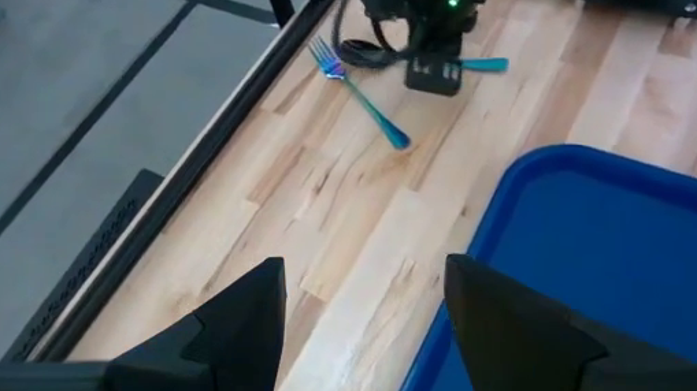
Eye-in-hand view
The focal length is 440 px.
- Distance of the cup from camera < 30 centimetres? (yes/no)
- I don't see the cup anywhere in the frame.
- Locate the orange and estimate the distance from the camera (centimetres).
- This photo doesn't show any orange.
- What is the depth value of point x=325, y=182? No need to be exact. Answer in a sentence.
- I'd say 51 centimetres.
